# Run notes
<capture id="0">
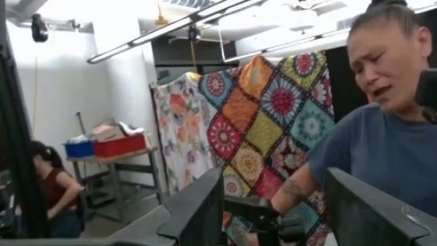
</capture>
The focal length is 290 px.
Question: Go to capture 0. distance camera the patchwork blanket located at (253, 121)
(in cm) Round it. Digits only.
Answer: 213

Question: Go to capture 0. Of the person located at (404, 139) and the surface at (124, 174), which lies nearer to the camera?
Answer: person located at (404, 139)

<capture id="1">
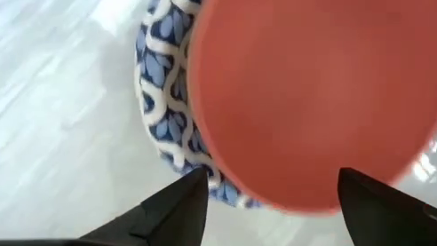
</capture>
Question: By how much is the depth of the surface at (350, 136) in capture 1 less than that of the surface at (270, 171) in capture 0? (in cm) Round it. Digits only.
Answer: 190

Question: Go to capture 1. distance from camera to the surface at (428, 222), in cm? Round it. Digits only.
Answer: 6

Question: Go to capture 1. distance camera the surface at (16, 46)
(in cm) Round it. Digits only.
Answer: 20

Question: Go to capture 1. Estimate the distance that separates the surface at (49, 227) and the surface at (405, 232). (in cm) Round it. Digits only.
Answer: 26

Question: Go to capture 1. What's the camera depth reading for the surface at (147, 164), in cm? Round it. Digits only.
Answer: 24

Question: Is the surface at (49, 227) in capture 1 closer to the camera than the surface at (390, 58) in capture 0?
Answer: Yes

